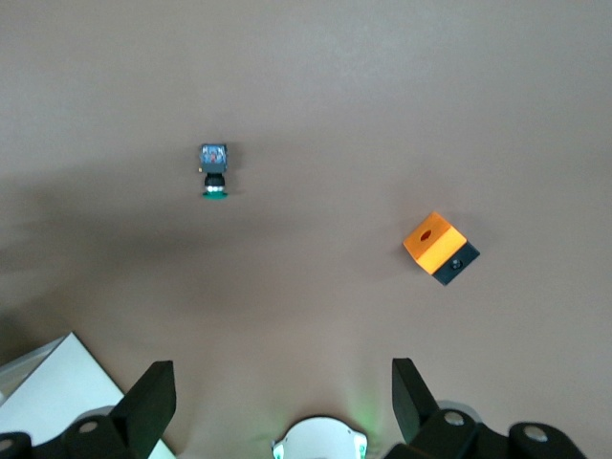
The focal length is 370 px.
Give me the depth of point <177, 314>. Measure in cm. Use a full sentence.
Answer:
From where the picture was taken, point <177, 314> is about 63.9 cm away.
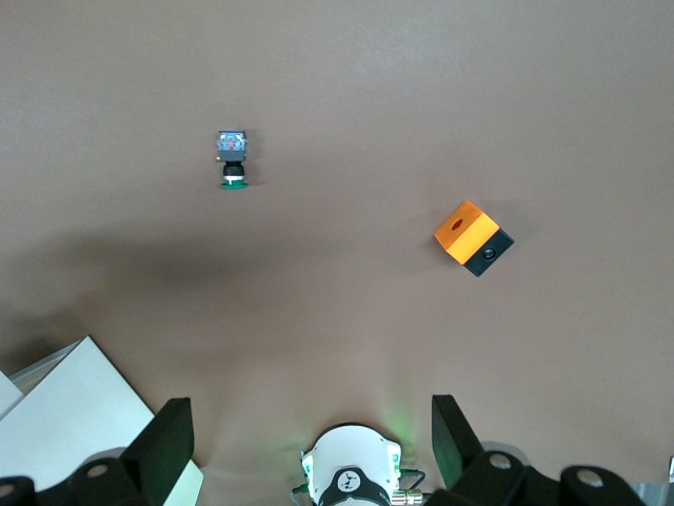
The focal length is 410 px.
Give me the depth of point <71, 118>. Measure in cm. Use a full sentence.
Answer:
From where the picture was taken, point <71, 118> is about 55.7 cm away.
